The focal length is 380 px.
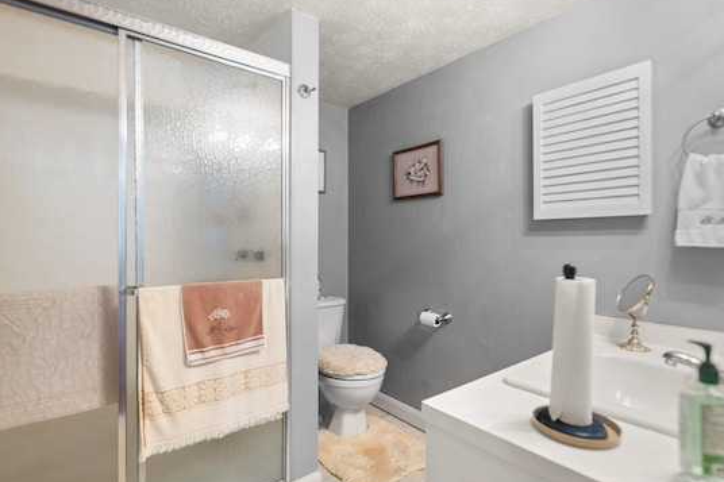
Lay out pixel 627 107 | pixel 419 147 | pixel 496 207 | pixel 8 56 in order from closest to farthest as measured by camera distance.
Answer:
pixel 8 56, pixel 627 107, pixel 496 207, pixel 419 147

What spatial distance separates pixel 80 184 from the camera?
1.20 metres

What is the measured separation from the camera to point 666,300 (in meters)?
1.43

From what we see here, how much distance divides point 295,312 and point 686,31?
185 centimetres

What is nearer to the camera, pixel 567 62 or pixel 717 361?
pixel 717 361

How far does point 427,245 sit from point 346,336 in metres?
1.07

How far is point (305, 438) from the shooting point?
172 cm

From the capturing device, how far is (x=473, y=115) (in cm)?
208

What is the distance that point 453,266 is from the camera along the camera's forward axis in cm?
218

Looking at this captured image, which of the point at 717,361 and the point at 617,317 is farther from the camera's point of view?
the point at 617,317

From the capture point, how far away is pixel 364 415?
2258mm

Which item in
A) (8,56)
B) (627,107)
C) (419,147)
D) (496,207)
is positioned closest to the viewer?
(8,56)

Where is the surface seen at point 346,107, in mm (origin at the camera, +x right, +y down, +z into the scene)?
(-122, -1037, 2935)

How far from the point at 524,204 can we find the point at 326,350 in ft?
4.58

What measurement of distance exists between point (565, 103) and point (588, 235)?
1.95ft

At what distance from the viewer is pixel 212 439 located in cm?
145

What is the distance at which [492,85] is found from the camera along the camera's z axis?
2.00 meters

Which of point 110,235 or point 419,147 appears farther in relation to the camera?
point 419,147

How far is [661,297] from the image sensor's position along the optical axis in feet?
4.72

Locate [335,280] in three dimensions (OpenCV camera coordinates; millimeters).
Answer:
(-204, 303, 2882)

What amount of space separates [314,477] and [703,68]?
7.38 ft

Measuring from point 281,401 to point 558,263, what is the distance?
4.53ft

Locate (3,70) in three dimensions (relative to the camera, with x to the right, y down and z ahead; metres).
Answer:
(-1.06, -0.50, 1.10)
